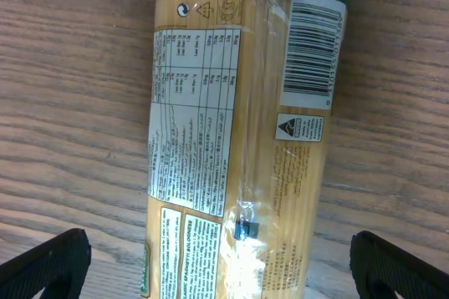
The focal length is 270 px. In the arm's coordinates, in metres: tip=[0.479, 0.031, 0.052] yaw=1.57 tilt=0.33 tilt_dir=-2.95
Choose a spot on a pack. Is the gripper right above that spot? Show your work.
Pack: at (233, 141)
Where the gripper would land: (220, 216)
Gap right in the picture ~ 0.005 m
Gap up in the picture ~ 0.034 m
Picture right, in the arm's axes = (cos(yaw), sin(yaw)) = (cos(1.57), sin(1.57)) = (0.001, 1.000)
Picture up, in the arm's axes = (-sin(yaw), cos(yaw)) = (-1.000, 0.001)
Move = gap right * picture right + gap up * picture up = 0.005 * (0.001, 1.000) + 0.034 * (-1.000, 0.001) = (-0.034, 0.005) m
Target = tip + move = (0.479, 0.031) + (-0.034, 0.005) = (0.445, 0.036) m
Distance to move = sqrt((-0.034)**2 + 0.005**2) = 0.034 m
Lined up (within 0.02 m)? 0.034 >= 0.02, so no
